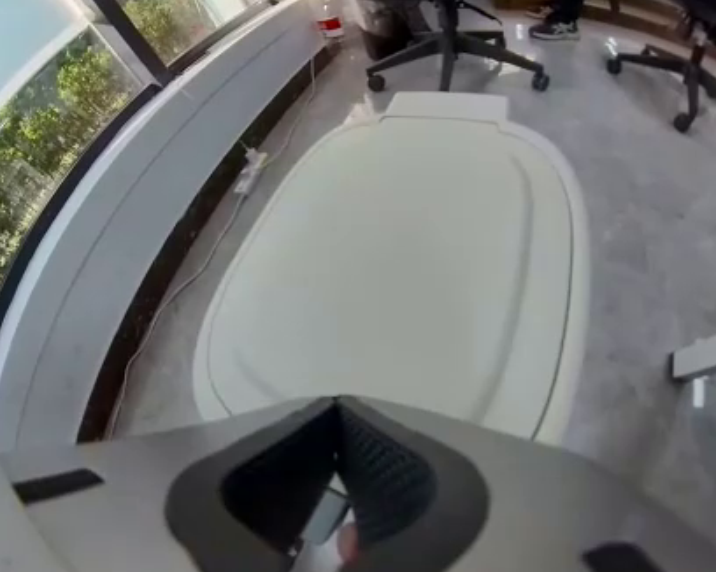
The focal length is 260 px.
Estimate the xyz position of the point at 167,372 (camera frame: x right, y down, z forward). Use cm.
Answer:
(-53.1, 25.7, 63.3)

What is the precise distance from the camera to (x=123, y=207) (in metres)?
0.561

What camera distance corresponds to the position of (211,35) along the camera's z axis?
0.778 metres

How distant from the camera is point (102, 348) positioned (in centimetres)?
59.4

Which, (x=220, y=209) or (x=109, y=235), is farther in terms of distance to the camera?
(x=220, y=209)

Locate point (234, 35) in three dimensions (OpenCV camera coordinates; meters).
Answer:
(-0.499, -1.024, 0.747)

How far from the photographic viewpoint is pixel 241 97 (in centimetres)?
77.1

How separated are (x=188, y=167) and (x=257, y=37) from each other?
0.590 metres

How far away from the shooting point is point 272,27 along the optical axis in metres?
0.747

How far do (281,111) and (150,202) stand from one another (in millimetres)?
672

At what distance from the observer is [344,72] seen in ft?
3.295

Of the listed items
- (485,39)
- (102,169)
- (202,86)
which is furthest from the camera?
(485,39)

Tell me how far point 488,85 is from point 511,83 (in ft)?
0.279

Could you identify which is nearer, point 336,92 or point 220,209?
point 220,209

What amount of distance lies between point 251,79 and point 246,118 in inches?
6.20

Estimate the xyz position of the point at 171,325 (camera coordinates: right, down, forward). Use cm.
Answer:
(-56.2, 13.0, 69.4)

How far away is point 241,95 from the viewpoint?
2.521ft

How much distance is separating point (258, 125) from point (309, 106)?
0.774ft

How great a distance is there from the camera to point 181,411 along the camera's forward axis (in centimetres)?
57.9

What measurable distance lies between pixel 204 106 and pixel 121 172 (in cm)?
34.9

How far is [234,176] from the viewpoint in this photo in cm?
86.7

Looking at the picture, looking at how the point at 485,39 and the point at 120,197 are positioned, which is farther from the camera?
the point at 485,39

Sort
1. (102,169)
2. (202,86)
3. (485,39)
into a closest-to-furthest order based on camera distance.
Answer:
(102,169), (202,86), (485,39)
